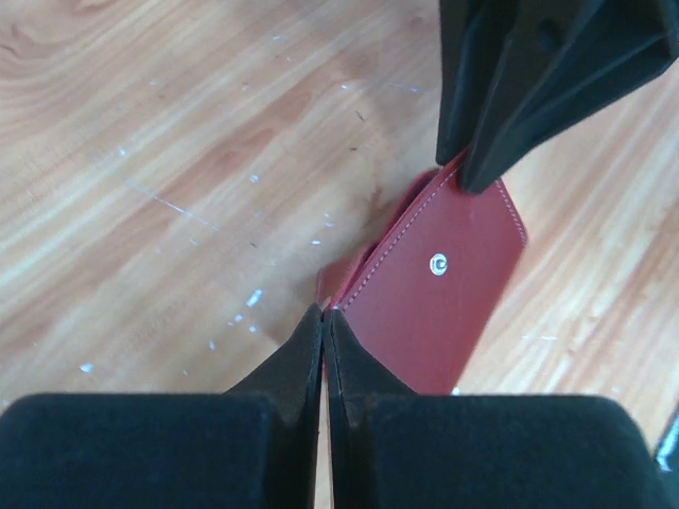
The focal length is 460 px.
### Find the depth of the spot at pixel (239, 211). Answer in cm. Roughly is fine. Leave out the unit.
20

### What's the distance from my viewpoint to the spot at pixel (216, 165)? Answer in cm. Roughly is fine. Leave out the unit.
20

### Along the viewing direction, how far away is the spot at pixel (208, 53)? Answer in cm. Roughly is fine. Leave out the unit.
21

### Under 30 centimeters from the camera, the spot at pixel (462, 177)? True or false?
True

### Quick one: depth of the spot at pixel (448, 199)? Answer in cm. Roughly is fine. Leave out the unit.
19

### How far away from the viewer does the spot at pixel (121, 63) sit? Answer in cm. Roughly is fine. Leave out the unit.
20

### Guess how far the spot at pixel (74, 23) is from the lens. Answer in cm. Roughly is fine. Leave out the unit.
20

